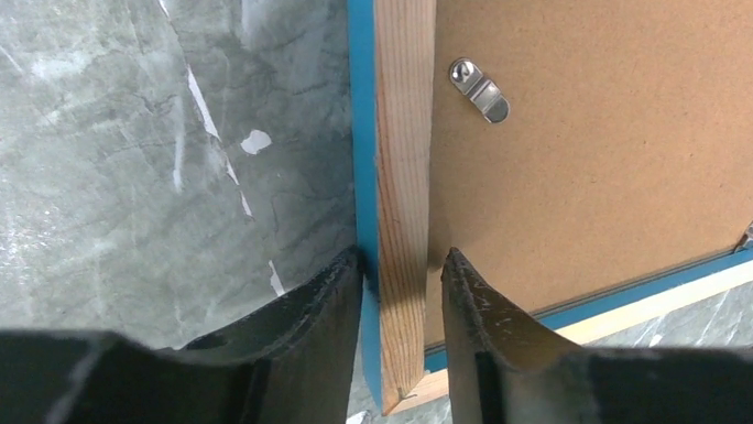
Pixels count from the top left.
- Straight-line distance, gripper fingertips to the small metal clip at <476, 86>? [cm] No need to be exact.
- about 6 cm
